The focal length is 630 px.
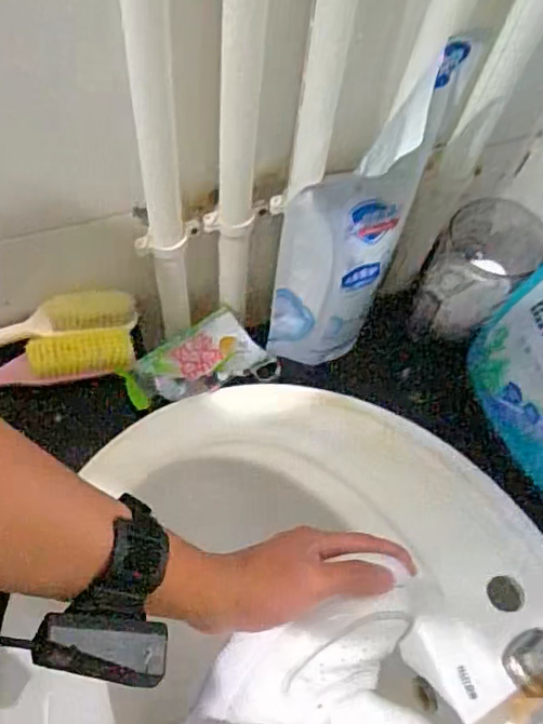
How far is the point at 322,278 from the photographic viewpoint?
18.84 inches

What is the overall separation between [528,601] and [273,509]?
204 millimetres

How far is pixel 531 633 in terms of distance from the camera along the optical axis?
45.4 cm

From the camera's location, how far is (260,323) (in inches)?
23.06

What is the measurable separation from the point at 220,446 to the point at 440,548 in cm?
19.2

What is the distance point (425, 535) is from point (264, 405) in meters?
0.165

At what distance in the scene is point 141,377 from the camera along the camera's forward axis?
1.745ft

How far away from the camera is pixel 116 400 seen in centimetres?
52.9

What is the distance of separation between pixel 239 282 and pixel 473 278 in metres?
0.186

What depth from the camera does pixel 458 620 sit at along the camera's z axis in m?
0.465

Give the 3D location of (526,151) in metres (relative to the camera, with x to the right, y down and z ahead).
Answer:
(0.205, -0.165, 0.584)

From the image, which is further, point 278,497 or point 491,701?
point 278,497

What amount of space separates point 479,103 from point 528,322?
0.506ft

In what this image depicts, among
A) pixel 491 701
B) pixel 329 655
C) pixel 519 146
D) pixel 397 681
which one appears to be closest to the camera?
pixel 329 655

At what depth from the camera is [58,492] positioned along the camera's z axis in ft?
0.988

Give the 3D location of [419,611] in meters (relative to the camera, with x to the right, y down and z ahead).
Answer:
(0.113, 0.193, 0.470)

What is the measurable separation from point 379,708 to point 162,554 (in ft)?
0.585

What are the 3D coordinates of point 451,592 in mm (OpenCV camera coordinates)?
(137, 179, 475)

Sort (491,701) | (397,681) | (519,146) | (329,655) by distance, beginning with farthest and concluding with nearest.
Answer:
(519,146) → (397,681) → (491,701) → (329,655)

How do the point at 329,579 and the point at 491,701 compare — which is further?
the point at 491,701

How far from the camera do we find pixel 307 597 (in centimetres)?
37.0

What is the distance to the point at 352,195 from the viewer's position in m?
0.448

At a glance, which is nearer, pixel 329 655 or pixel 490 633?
pixel 329 655
